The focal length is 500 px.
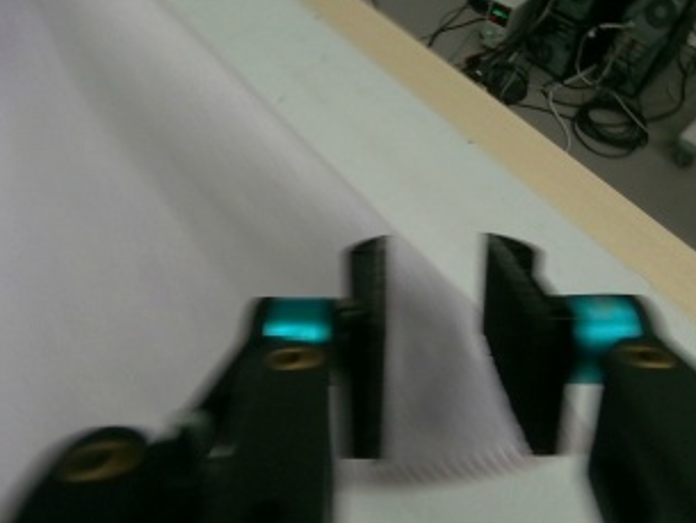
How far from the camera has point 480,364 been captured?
9.69 inches

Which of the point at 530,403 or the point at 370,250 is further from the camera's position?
the point at 370,250

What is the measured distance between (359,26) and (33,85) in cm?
26.7

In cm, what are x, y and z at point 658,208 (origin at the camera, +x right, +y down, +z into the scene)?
(79.6, -13.4, 120.9)

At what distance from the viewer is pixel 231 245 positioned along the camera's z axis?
0.994ft

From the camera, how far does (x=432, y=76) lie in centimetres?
41.5

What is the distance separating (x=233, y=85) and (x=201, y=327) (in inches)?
7.65

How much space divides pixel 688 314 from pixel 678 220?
3.635ft

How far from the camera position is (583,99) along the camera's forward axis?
4.742 feet

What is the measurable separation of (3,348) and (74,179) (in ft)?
0.383

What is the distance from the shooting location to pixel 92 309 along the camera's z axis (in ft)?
0.905

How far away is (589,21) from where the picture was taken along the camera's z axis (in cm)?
134.4

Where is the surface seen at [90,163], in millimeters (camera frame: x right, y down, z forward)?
(-168, -64, 336)

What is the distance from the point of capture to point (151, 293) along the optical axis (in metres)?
0.282

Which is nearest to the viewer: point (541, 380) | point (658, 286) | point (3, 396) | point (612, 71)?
point (541, 380)

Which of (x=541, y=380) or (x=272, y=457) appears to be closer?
(x=272, y=457)

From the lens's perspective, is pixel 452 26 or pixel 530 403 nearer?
pixel 530 403

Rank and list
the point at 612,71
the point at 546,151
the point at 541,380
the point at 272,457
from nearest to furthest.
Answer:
the point at 272,457
the point at 541,380
the point at 546,151
the point at 612,71

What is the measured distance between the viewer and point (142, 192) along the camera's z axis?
32.4cm

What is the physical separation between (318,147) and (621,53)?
142.2 centimetres

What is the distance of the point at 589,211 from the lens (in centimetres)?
33.3

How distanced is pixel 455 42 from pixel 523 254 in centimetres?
167.5

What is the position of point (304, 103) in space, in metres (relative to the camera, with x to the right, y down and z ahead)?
(-0.032, -0.120, 0.382)
